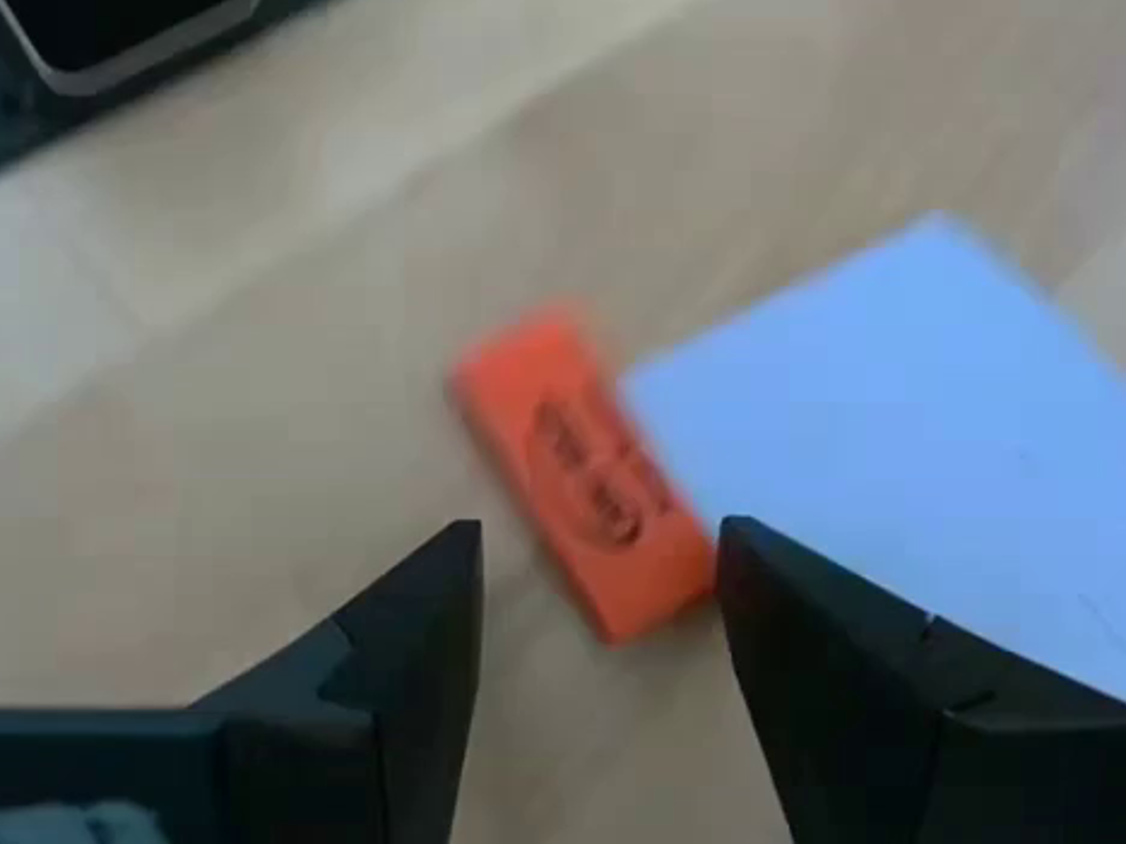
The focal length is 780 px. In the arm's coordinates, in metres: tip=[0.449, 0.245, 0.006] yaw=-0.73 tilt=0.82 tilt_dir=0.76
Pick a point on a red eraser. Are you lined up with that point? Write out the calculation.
Red eraser: pixel (569, 498)
Going straight down, the gripper lands at: (596, 551)
Gap right in the image ~ -0.004 m
Gap up in the image ~ 0.007 m
Image right, in the arm's axes = (cos(yaw), sin(yaw)) = (cos(-0.73), sin(-0.73)) = (0.745, -0.667)
Image up, in the arm's axes = (-sin(yaw), cos(yaw)) = (0.667, 0.745)
Move = gap right * image right + gap up * image up = -0.004 * (0.745, -0.667) + 0.007 * (0.667, 0.745) = (0.002, 0.008) m
Target = tip + move = (0.449, 0.245) + (0.002, 0.008) = (0.451, 0.253) m
Distance to move = sqrt(0.002**2 + 0.008**2) = 0.008 m
Lined up (within 0.02 m)? 0.008 < 0.02, so yes
